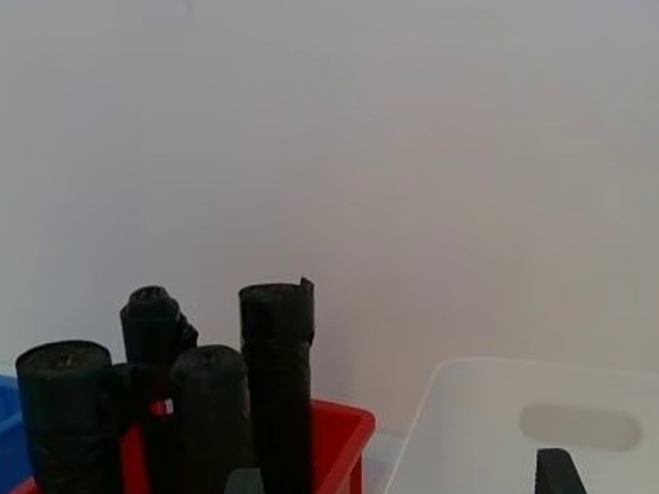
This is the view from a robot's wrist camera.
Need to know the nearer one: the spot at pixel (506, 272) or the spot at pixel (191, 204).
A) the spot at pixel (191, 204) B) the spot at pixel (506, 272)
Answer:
B)
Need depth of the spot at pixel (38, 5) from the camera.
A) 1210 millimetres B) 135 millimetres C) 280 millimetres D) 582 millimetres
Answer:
D)
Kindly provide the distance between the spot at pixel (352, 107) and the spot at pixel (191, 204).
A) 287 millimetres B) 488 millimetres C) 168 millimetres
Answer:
C)
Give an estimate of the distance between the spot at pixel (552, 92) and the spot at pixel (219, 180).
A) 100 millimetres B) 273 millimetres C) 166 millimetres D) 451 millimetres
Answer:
B)
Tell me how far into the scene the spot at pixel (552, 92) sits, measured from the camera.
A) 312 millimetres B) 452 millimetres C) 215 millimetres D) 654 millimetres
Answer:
B)
